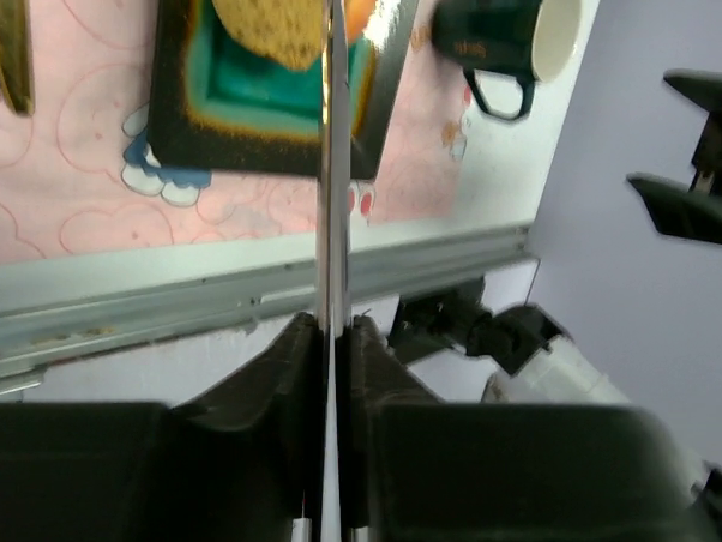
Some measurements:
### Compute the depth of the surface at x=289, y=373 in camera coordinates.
9.5 centimeters.

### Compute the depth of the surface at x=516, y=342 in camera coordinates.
55.0 centimeters.

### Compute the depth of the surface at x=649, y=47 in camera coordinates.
68.6 centimeters.

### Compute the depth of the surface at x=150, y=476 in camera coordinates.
3.7 centimeters.

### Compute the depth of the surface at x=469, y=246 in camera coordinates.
66.0 centimeters.

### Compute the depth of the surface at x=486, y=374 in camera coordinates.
88.1 centimeters.

